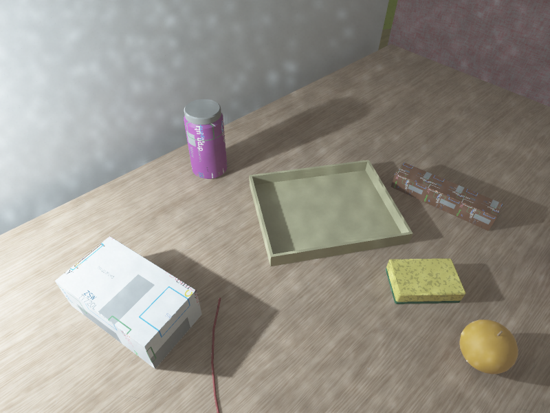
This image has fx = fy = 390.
Input: Depth of the box seen at (447, 196) from the viewer?
(a) 8.3 centimeters
(b) 35.1 centimeters
(c) 72.3 centimeters
(d) 17.0 centimeters
Output: (c)
Input: What is the distance between the camera and the jar seen at (205, 138)?
(a) 16.1 centimeters
(b) 33.9 centimeters
(c) 71.4 centimeters
Output: (c)
Input: depth from camera for the tray seen at (325, 212)
(a) 153.7 centimeters
(b) 73.3 centimeters
Output: (b)
Input: For this image, is the camera closer to pixel (493, 364) or not, when compared with the sponge seen at (424, 281)?
(a) Yes
(b) No
Output: (a)
Input: Which of pixel (453, 60) and pixel (141, 274) is the camera farther from?
(a) pixel (453, 60)
(b) pixel (141, 274)
Output: (a)
Input: How long would a straight line from the box seen at (447, 196) to the jar seen at (205, 138) be?
(a) 23.0 centimeters
(b) 89.2 centimeters
(c) 45.3 centimeters
(d) 11.7 centimeters
Output: (c)
Input: Find the difference in distance from the camera, pixel (545, 82) versus pixel (18, 215).
(a) 25.2 centimeters
(b) 16.6 centimeters
Output: (a)
Input: Quick one: depth of pixel (57, 271)?
(a) 29.7 centimeters
(b) 63.2 centimeters
Output: (b)
